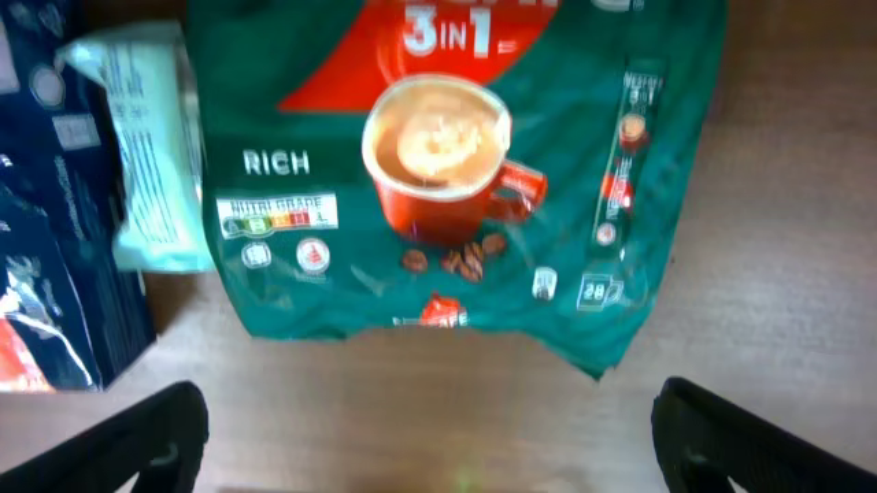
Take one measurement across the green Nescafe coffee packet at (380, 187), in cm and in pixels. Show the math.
Actual span ≈ 19.0 cm
Edge pixels: (204, 187), (685, 187)
Span in pixels = 685 - 204 = 481 px
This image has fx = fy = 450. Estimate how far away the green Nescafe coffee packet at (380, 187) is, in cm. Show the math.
Depth = focal length * actual span / span in pixels = 450 * 19.0 / 481 = 17.8 cm
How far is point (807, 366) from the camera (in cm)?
28.7
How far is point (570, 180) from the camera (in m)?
0.175
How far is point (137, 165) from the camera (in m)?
0.201
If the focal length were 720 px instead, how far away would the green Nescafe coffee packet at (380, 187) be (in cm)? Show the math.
Depth = focal length * actual span / span in pixels = 720 * 19.0 / 481 = 28.4 cm
